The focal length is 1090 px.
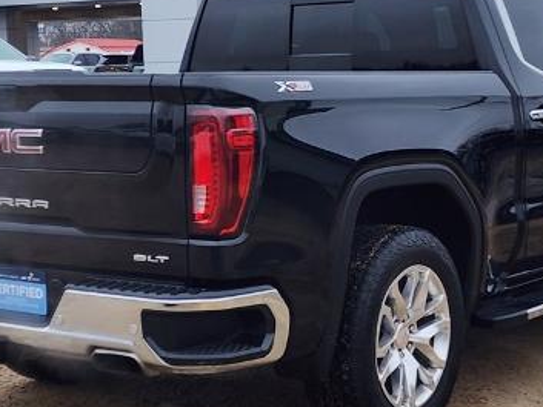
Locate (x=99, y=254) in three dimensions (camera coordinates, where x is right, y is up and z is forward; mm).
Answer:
(-590, -174, 3755)

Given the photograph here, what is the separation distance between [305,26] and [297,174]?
72.2 inches

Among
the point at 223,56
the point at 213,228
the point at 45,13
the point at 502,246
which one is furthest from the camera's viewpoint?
the point at 45,13

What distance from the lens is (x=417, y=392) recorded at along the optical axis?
4277 millimetres

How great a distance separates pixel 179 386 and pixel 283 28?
1832 millimetres

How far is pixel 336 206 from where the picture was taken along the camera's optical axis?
383cm

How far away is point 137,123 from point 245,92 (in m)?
0.38

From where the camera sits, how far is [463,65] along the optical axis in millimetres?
4862

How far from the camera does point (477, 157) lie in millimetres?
4493

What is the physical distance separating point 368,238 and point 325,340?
1.67 feet

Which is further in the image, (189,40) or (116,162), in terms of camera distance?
(189,40)

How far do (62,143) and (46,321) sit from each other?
63 cm

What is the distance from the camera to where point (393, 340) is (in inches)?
163

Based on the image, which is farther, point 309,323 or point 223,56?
point 223,56

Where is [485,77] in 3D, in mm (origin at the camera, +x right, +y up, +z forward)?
(921, 544, 4681)

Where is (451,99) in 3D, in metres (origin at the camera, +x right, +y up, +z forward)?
(0.73, 0.43, 4.43)

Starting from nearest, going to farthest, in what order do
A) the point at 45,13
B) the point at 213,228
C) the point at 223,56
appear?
the point at 213,228
the point at 223,56
the point at 45,13

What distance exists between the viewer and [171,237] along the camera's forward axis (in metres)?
3.62

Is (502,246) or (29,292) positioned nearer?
(29,292)

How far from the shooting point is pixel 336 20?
208 inches

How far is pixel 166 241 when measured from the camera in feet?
11.9

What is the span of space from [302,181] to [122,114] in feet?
2.13

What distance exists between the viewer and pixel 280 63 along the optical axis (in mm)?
5446
